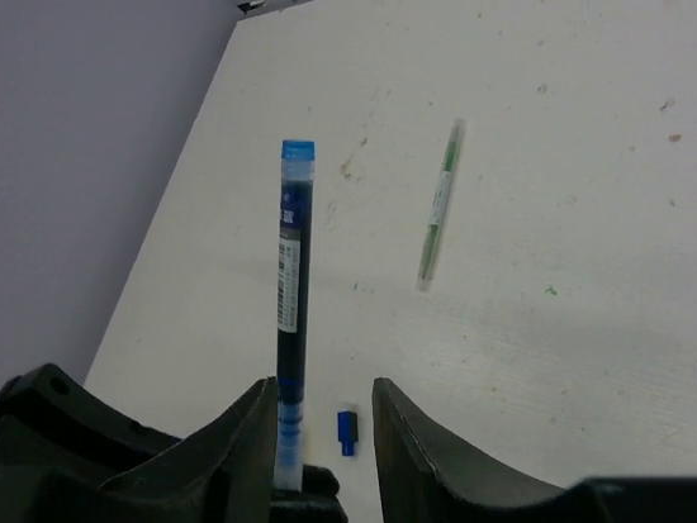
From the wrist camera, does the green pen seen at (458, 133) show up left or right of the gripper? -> right
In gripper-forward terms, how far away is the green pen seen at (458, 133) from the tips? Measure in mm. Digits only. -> 306
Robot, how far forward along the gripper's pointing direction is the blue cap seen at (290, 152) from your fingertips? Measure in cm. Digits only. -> 3.1
